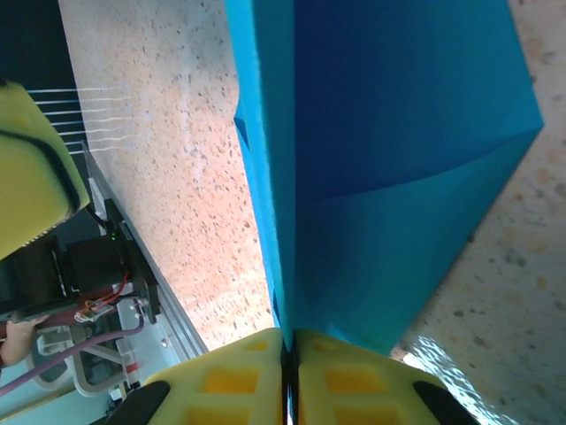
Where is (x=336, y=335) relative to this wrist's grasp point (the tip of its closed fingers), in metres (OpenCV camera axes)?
(0.014, 0.000, 0.008)

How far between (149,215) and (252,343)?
0.27 m

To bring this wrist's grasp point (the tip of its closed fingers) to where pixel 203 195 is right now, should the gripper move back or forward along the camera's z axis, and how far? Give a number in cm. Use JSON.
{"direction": "forward", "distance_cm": 9.5}

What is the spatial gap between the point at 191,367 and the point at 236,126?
95 mm

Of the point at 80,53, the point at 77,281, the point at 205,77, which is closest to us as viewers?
the point at 205,77

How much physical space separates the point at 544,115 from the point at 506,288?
0.03 meters

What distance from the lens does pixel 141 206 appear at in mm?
331

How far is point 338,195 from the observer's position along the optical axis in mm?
84

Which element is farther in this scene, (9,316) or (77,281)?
(77,281)

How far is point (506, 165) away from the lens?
61 millimetres

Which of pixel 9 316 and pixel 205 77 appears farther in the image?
pixel 9 316

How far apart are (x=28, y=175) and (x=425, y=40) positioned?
7.7 cm

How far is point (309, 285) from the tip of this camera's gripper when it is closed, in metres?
0.02

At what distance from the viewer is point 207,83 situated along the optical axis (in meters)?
0.15

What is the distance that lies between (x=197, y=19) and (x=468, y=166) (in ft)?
0.43

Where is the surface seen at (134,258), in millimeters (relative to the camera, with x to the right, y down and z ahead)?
(-167, 48, 386)

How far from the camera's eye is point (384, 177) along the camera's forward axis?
77mm

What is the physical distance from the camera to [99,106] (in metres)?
0.40

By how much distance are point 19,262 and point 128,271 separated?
10.5cm

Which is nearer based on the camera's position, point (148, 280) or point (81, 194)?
point (81, 194)

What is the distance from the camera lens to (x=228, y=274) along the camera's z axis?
0.610 ft

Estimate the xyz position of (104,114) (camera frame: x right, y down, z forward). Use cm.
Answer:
(-20.0, -11.3, 38.3)

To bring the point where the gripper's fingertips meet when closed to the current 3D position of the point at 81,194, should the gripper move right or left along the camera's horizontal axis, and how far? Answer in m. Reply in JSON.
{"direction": "left", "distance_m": 0.043}

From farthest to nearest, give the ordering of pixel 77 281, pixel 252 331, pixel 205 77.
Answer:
pixel 77 281 → pixel 252 331 → pixel 205 77

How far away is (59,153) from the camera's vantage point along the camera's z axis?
0.07 meters

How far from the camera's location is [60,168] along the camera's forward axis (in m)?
0.07

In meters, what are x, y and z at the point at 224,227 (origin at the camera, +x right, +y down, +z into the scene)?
(-0.030, 0.006, 0.175)
